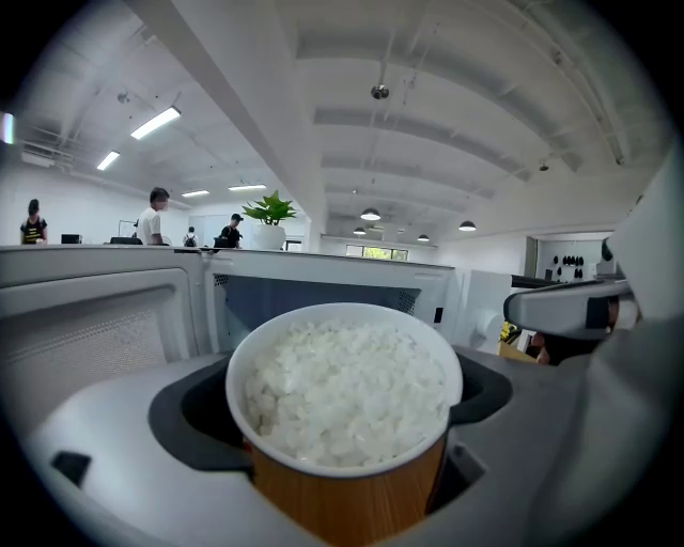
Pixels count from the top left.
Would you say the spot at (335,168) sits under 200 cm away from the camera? No
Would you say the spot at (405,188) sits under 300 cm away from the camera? No
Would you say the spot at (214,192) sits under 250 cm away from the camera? No
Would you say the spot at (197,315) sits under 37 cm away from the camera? Yes
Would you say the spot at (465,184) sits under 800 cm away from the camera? Yes
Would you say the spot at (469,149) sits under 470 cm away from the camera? Yes
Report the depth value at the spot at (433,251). 630 cm
